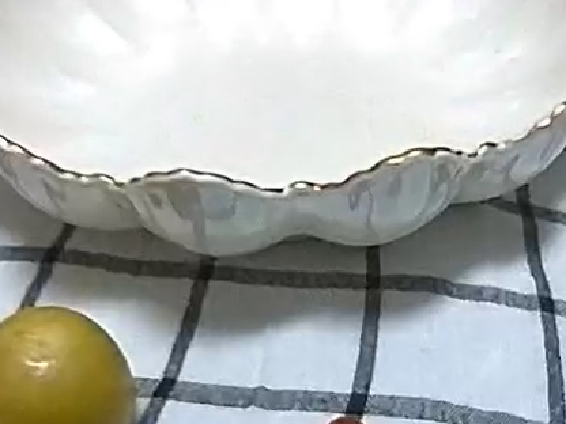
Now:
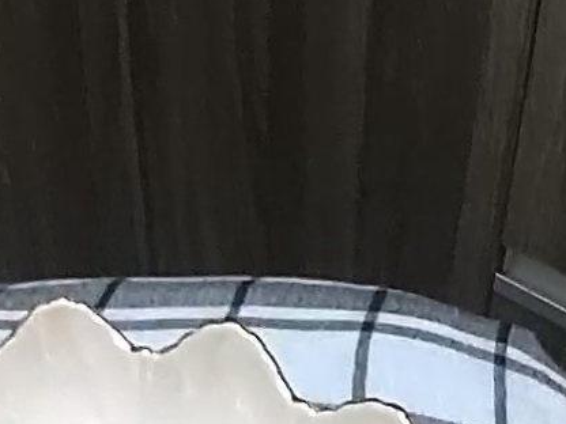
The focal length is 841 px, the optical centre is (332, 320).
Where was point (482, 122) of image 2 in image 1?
out of view
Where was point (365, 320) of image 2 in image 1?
out of view
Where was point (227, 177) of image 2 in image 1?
out of view
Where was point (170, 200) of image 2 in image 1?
out of view
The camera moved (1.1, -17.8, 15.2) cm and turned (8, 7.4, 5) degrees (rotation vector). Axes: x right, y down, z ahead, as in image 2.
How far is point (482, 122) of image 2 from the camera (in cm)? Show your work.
Same point in image 1: out of view, so can't triangulate
Depth ≈ 49.4 cm
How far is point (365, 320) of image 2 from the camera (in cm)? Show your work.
Same point in image 1: out of view, so can't triangulate
Depth ≈ 39.2 cm
